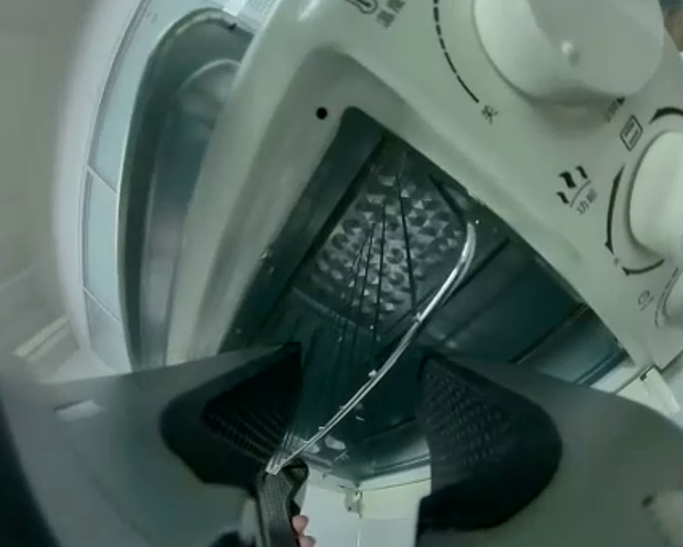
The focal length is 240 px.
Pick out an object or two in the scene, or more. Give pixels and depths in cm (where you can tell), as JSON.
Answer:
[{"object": "oven", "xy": [372, 31], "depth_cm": 3.3}, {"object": "knobs", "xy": [563, 7]}, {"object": "rack", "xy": [383, 360]}]

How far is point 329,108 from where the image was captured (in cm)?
4.8

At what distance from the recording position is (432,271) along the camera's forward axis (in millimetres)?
337

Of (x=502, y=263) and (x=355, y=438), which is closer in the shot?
(x=502, y=263)

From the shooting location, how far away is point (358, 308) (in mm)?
410

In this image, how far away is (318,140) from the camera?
57mm

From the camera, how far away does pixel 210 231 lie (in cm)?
7.2

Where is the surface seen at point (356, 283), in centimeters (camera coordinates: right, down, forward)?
(2.4, 1.5, 38.0)

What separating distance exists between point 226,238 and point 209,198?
0.55 inches

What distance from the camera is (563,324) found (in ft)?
0.469

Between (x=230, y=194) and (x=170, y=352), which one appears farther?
(x=170, y=352)

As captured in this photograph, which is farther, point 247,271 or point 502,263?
point 502,263

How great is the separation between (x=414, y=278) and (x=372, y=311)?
97 millimetres

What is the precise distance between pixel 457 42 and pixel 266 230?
0.236ft

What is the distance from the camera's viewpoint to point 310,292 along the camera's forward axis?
1.335ft

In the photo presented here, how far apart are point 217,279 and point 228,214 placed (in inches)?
1.21

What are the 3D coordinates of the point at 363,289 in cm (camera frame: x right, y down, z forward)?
(3.4, 2.6, 38.5)

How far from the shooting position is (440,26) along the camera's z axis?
3.0 centimetres
